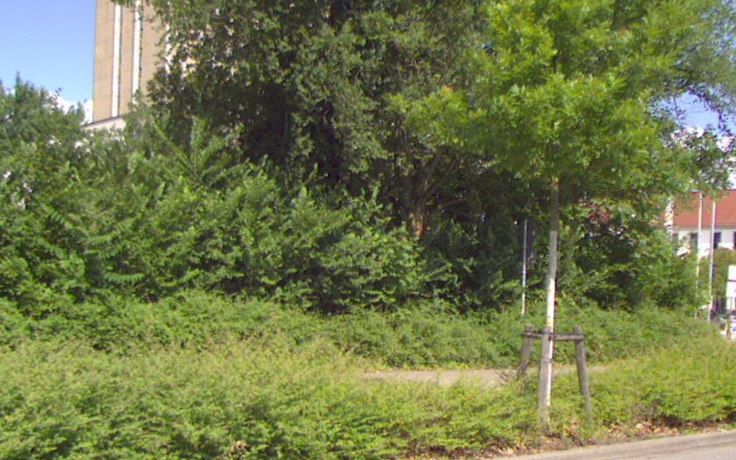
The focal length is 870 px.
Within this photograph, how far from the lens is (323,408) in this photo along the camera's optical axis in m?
6.79

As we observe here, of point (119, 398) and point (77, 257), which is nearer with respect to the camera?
point (119, 398)

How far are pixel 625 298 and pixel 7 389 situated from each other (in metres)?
19.9

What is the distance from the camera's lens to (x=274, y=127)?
61.9ft

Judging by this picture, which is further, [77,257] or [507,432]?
[77,257]

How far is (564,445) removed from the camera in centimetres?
884

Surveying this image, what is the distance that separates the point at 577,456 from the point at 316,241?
26.6 feet

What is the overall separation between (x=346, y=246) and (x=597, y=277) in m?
8.38

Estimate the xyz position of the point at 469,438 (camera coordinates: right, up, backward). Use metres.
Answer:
(0.92, -1.85, -7.97)

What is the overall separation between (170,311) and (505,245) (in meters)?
9.63

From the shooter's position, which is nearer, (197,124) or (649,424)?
(649,424)

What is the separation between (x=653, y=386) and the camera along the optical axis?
10680 mm

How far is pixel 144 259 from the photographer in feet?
43.1

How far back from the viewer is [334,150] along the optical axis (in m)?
19.1

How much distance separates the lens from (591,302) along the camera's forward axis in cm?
2176

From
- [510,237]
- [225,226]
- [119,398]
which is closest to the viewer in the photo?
[119,398]

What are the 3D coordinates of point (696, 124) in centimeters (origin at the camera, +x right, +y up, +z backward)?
(1264, 385, -3573)

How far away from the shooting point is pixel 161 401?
6.06m

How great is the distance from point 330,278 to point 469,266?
14.7 feet

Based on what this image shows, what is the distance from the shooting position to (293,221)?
15072 mm

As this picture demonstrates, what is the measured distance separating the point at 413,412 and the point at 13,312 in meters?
6.77

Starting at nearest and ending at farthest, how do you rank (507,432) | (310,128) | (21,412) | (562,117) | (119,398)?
1. (21,412)
2. (119,398)
3. (507,432)
4. (562,117)
5. (310,128)

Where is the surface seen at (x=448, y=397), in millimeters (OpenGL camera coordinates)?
(742, -1513, -8127)
